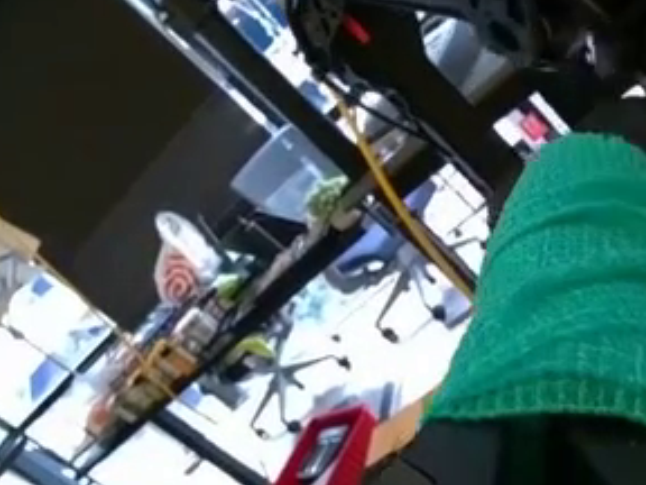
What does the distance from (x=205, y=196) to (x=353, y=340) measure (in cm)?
99.4

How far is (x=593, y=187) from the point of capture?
4.37 inches

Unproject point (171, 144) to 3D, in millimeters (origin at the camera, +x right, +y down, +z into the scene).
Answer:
(-686, -450, 3573)

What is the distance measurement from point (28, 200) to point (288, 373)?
1.51 meters

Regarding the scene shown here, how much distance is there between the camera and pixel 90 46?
137.06 inches

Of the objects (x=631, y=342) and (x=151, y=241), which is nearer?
(x=631, y=342)

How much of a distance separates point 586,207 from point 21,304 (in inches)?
166.18

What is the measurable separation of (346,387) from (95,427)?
4.135 feet

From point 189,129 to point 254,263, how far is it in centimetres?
112.0

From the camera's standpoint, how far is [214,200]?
3.62 metres

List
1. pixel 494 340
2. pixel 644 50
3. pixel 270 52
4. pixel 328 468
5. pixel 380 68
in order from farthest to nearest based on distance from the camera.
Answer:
1. pixel 328 468
2. pixel 270 52
3. pixel 380 68
4. pixel 644 50
5. pixel 494 340

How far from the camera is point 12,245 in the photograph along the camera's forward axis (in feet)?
12.73

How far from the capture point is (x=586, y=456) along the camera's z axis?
72mm

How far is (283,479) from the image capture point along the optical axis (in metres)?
2.92

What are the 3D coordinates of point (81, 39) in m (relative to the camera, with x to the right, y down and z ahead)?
(-1.046, -0.895, 3.475)

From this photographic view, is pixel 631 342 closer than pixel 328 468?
Yes

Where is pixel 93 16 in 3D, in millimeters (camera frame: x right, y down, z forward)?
(-985, -983, 3431)

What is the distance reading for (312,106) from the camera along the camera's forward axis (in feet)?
3.73

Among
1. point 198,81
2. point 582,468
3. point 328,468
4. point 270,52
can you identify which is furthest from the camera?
point 198,81

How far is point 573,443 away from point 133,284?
3881 millimetres

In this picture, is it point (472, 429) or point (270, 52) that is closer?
point (472, 429)

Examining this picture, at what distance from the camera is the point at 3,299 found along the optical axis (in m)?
4.01

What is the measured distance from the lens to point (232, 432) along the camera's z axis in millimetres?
3650
